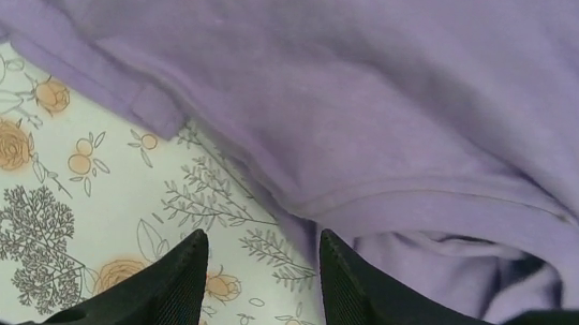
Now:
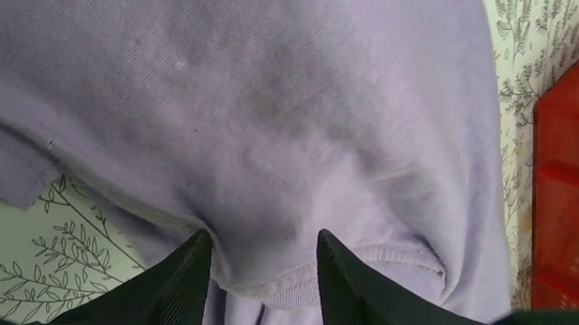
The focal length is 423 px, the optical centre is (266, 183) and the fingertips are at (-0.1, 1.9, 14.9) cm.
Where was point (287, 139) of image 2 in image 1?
[314, 66]
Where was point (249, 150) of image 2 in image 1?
[287, 80]
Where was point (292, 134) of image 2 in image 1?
[315, 61]
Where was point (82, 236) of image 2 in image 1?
[210, 168]
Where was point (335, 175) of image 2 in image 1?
[365, 91]
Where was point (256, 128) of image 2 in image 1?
[287, 61]
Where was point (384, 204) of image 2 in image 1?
[454, 132]
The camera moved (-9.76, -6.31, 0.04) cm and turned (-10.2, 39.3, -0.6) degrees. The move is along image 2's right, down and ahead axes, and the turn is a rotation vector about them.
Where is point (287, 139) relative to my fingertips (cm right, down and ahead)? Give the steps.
Same point in image 1: (314, 66)
Lens distortion: small
Corrected for the turn = (314, 66) rotated by (10.2, -39.3, 0.6) degrees = (-15, -56)
Parallax in x = -15 - 287 = -302 px
Pixels from centre = -15 - 266 = -281 px
Depth = (focal length * move right - pixels from centre * move ahead) / parallax = (423 * (-9.76) - (-281) * 0.04) / (-302) = (-4128.48 - (-11.24)) / (-302) = -4117.24 / (-302) = 13.6 cm
Right of the camera = (x - centre x) * depth / focal length = (287 - 266) * 13.6 / 423 = 0.7 cm
Down from the camera = (y - centre y) * depth / focal length = (139 - 183) * 13.6 / 423 = -1.4 cm
From the fingertips = (right, down, depth) - fingertips = (0.7, -1.4, 13.6) - (-0.1, 1.9, 14.9) = (0.8, -3.3, -1.3) cm
Between the fingers? no
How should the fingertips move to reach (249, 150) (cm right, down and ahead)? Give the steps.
Same point in image 1: (287, 80)
Lens distortion: small
Corrected for the turn = (287, 80) rotated by (10.2, -39.3, 0.6) degrees = (-57, -47)
Parallax in x = -57 - 249 = -306 px
Pixels from centre = -57 - 266 = -323 px
Depth = (focal length * move right - pixels from centre * move ahead) / parallax = (423 * (-9.76) - (-323) * 0.04) / (-306) = (-4128.48 - (-12.92)) / (-306) = -4115.56 / (-306) = 13.4 cm
Right of the camera = (x - centre x) * depth / focal length = (249 - 266) * 13.4 / 423 = -0.5 cm
Down from the camera = (y - centre y) * depth / focal length = (150 - 183) * 13.4 / 423 = -1.0 cm
From the fingertips = (right, down, depth) - fingertips = (-0.5, -1.0, 13.4) - (-0.1, 1.9, 14.9) = (-0.4, -2.9, -1.5) cm
Between the fingers? no
